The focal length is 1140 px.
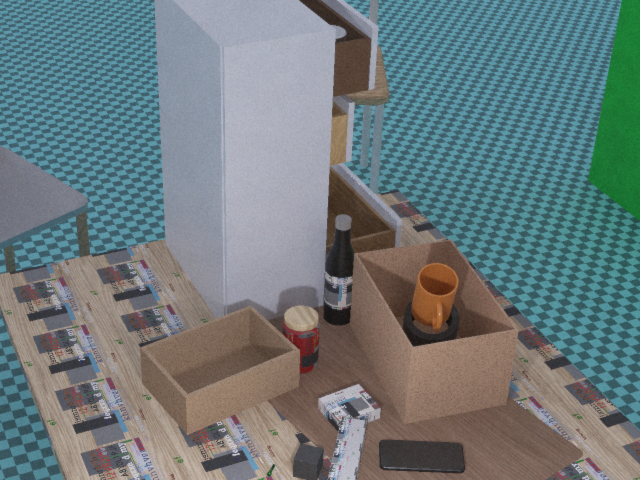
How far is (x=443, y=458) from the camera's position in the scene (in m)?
1.94

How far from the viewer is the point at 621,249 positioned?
363.3cm

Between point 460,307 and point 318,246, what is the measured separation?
0.986 feet

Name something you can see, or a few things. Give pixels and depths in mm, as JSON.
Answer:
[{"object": "phone", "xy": [421, 456], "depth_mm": 1942}, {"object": "bottle", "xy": [339, 275], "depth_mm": 2190}]

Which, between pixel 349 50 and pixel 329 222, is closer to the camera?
pixel 349 50

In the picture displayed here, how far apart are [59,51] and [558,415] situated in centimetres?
329.4

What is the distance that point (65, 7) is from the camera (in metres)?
5.17

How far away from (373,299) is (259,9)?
0.57 m

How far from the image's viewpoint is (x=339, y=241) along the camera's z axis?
7.108ft

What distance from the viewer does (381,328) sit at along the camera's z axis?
2070mm

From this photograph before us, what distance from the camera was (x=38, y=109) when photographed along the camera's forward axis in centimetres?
431.0

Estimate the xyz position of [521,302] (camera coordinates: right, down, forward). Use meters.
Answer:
(0.597, 0.185, 3.372)

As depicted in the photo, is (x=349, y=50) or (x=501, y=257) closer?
(x=349, y=50)

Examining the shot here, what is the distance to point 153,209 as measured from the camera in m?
3.74

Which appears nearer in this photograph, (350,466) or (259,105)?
(350,466)

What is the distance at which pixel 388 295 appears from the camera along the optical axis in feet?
7.36

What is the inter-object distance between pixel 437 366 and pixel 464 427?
0.14 m

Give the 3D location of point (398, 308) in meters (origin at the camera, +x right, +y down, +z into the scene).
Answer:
(0.156, 0.137, 2.270)
